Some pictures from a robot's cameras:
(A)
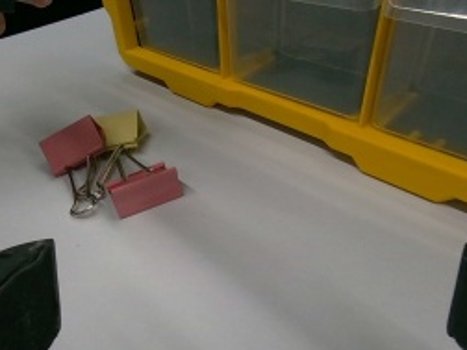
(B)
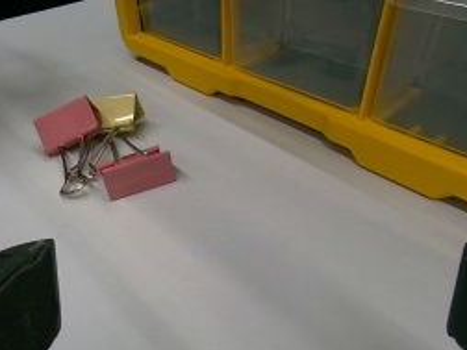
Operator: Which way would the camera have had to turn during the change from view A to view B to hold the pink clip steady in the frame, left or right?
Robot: left
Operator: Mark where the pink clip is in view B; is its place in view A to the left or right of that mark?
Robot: right
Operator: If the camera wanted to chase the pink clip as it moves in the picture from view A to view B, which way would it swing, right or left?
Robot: left
